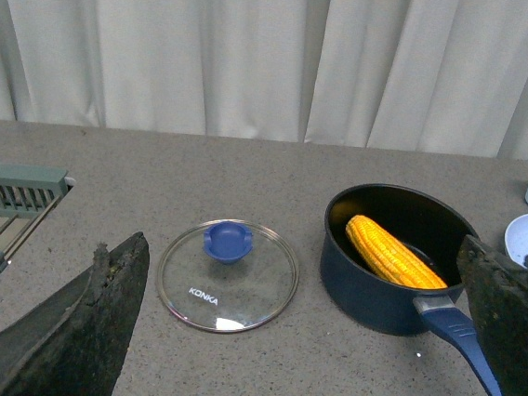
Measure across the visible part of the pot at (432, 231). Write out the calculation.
Real size ≈ 15.3 cm
Edge pixels: (395, 334), (460, 215)
Size in the image = √((460 - 395)² + (334 - 215)²) = 136 px
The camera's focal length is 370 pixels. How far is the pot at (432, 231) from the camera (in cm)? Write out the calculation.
Distance = focal length × real size / size in the image = 370 × 15.3 / 136 = 41.6 cm
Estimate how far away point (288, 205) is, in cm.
56.9
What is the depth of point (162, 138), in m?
0.717
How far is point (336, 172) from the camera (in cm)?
65.5
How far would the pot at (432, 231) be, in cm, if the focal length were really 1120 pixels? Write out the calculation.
Distance = focal length × real size / size in the image = 1120 × 15.3 / 136 = 126.0 cm
